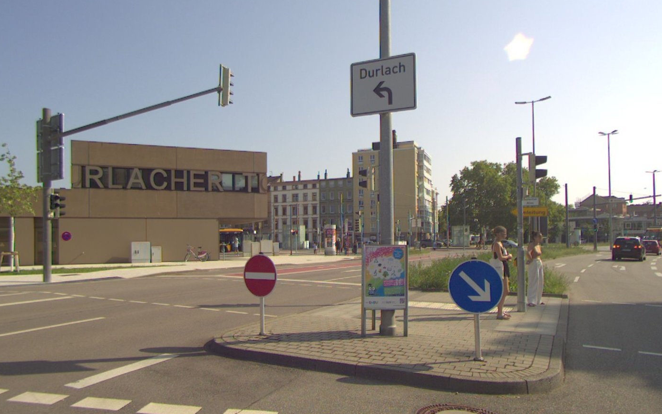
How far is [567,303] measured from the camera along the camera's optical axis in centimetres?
1086

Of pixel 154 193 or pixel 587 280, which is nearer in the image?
pixel 587 280

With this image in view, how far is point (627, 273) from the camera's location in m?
20.1

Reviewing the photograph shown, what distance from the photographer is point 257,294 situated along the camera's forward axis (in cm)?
664

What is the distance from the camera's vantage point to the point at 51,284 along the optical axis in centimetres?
1370

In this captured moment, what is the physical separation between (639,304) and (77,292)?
13400 mm

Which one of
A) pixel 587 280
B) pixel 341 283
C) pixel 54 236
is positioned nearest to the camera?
pixel 341 283

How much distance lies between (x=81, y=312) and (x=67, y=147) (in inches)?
936

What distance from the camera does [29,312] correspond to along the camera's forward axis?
8.49m

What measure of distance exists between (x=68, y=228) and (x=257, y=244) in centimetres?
1732

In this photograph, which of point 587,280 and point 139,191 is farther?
point 139,191

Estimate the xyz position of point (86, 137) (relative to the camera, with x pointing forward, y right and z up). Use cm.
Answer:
(2895, -1550, 420)

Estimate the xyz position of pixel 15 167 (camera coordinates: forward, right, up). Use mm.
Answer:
(21132, -14767, 1784)

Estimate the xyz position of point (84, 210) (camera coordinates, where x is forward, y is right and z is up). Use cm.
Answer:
(2865, -1559, -20)

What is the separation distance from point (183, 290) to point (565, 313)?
8930 mm

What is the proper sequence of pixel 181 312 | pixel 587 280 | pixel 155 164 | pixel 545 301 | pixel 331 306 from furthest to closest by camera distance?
pixel 155 164 → pixel 587 280 → pixel 545 301 → pixel 331 306 → pixel 181 312

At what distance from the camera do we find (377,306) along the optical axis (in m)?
6.58

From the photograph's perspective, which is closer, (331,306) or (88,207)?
(331,306)

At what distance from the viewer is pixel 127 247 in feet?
97.2

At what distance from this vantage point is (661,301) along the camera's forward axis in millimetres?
11731

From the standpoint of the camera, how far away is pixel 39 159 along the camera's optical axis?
16.6m

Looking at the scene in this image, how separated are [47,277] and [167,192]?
48.3ft

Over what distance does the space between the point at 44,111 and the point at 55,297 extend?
30.6 ft
